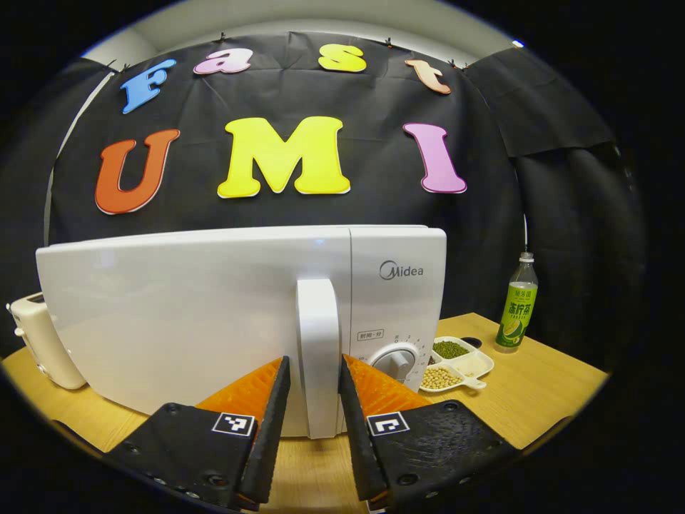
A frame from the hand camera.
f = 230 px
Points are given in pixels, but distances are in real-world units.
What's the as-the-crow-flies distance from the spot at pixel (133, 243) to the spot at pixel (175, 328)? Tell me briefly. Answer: ~72 mm
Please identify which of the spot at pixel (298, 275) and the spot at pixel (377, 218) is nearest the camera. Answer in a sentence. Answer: The spot at pixel (298, 275) is closest.
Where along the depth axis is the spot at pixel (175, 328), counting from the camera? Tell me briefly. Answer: 116 mm or so.
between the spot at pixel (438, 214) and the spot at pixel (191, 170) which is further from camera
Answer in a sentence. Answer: I'd go with the spot at pixel (438, 214).
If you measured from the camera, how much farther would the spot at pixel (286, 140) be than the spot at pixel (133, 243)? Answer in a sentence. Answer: My estimate is 443 mm.
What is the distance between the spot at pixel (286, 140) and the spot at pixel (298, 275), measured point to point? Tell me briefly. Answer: approx 581 mm
